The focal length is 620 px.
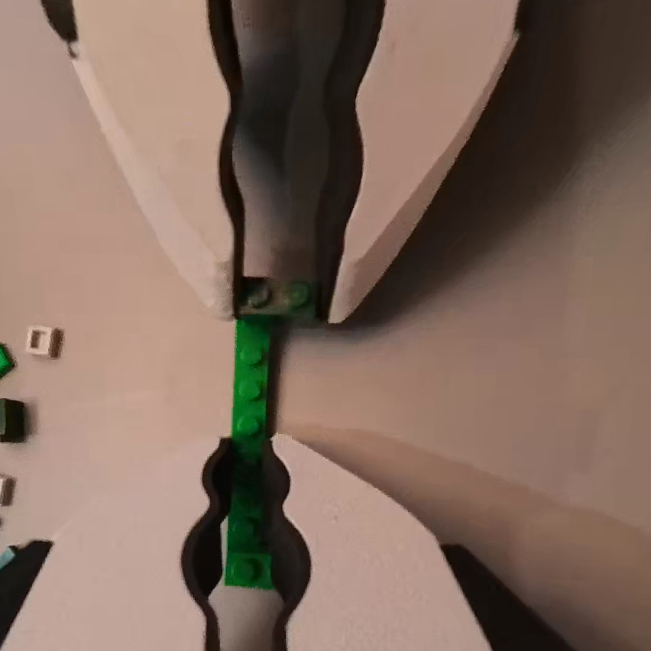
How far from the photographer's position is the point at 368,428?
0.465 ft

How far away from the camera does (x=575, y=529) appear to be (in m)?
0.129

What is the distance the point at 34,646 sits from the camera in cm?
6.5

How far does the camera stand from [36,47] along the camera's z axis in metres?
0.186

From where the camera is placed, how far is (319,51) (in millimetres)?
169

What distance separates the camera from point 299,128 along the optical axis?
0.540 feet
